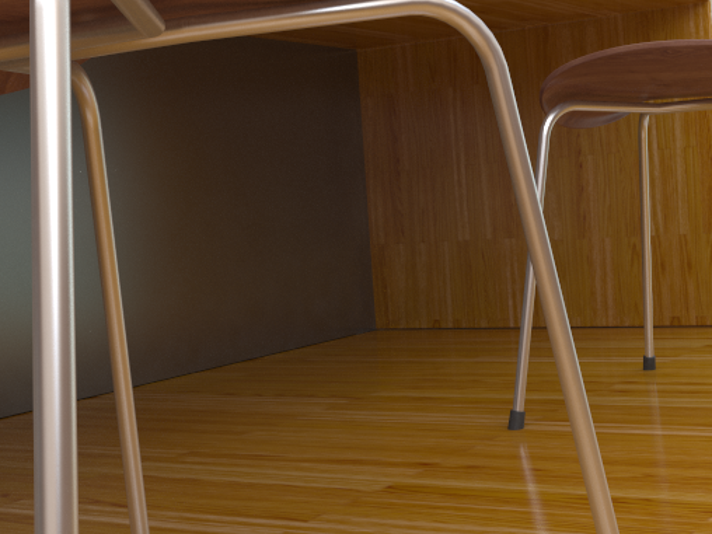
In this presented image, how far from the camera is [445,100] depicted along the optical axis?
236 centimetres

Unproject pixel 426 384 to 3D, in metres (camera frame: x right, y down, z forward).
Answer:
(0.10, 0.16, 1.72)

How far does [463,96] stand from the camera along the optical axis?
233cm

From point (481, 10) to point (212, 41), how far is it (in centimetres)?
46

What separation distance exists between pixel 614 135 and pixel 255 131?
633 mm

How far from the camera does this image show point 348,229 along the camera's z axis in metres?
2.42

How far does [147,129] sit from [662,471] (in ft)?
3.72

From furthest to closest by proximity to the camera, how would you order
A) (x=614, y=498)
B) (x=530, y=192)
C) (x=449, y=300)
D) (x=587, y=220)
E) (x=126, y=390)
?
(x=449, y=300) > (x=587, y=220) > (x=614, y=498) > (x=126, y=390) > (x=530, y=192)

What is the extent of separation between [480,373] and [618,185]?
57cm

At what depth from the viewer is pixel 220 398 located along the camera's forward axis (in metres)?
1.75

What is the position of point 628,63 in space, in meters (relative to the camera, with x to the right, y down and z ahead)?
(0.28, -0.21, 1.27)

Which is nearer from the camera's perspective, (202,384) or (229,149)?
(202,384)

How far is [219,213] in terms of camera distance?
6.92 feet

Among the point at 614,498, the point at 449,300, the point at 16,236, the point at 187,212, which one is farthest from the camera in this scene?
the point at 449,300

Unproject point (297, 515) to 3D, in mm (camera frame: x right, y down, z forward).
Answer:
(-47, 207, 1064)

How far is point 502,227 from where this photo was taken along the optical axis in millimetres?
2309

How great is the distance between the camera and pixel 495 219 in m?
2.32

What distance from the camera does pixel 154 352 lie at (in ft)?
6.49

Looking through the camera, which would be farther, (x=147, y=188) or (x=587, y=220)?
(x=587, y=220)

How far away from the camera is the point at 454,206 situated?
7.75ft

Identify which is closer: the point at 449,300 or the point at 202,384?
the point at 202,384

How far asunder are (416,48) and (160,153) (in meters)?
0.62

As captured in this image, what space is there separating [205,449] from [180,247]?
687 mm
